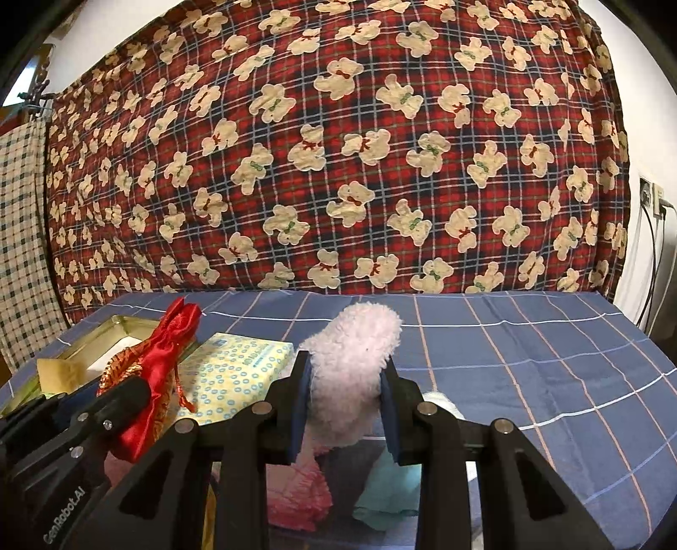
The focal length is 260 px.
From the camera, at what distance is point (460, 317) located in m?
0.351

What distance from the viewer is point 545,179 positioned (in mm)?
315

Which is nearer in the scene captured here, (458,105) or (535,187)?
(458,105)

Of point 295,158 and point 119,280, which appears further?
point 119,280

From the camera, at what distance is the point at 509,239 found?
37.7 cm

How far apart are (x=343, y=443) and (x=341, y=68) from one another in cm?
44.0

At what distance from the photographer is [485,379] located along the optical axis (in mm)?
225

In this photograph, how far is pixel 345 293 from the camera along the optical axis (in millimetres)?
459

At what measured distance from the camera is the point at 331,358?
0.104 m

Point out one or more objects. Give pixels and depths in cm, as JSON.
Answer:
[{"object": "yellow patterned pack", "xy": [237, 372], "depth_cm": 18.1}, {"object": "bear-print blanket", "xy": [339, 147], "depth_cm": 34.6}, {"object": "blue checked cloth", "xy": [528, 359], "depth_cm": 23.8}]

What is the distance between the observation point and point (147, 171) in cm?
37.1

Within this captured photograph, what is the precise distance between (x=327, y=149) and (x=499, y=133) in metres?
0.288

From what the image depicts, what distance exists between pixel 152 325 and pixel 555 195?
2.194 feet

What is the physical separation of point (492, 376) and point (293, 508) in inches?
8.80

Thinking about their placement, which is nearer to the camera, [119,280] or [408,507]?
[408,507]

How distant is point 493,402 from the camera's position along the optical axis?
19.4 centimetres

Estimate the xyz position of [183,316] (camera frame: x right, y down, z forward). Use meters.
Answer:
(-0.104, 0.016, 0.147)

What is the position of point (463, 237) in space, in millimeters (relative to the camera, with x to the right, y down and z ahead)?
(202, -89, 393)
